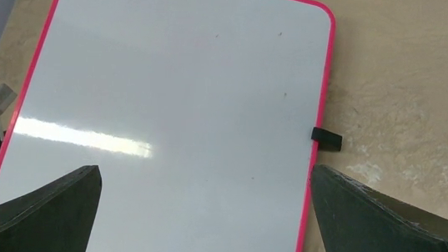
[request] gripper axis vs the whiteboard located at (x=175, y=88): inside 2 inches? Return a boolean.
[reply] false
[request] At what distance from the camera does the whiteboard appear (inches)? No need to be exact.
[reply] approximately 15 inches
